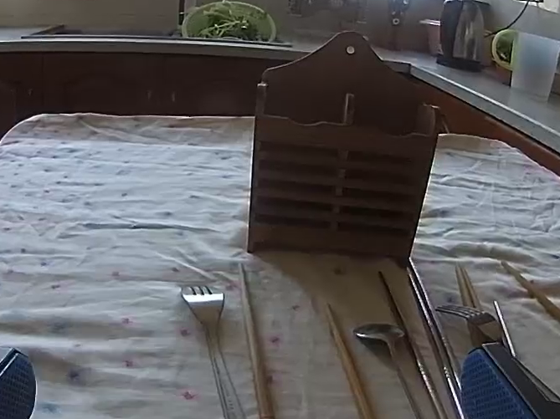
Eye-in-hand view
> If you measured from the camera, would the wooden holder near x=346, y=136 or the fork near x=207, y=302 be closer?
The fork.
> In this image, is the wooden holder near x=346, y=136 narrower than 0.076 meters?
No.
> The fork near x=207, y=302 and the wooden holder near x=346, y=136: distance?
16.5 centimeters.
